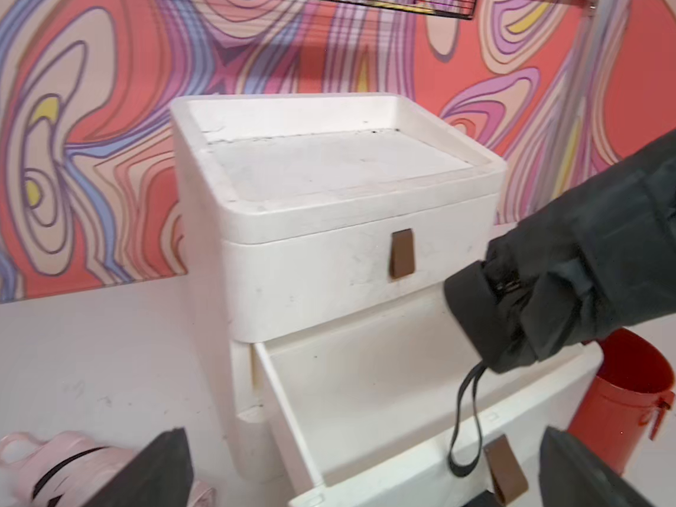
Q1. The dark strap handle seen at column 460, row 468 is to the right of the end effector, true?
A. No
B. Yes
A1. B

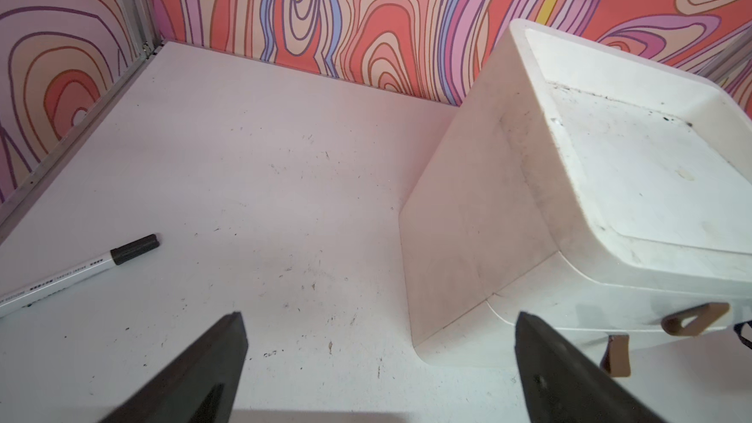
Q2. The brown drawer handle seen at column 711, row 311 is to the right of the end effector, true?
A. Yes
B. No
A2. A

